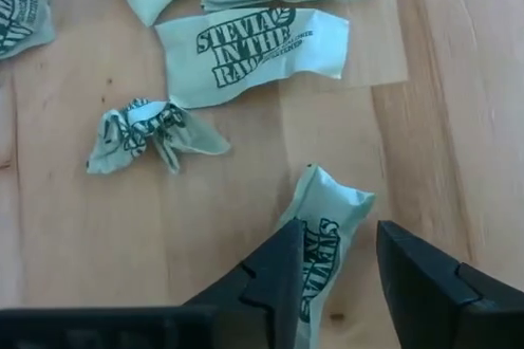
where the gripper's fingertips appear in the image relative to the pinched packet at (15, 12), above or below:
below
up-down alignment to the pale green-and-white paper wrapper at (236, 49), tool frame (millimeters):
56 up
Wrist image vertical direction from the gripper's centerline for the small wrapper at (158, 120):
up
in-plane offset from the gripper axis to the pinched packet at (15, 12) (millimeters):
104 to the left, then 67 up
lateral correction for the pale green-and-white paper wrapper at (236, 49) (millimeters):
35 to the left
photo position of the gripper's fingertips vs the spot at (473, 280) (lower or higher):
higher
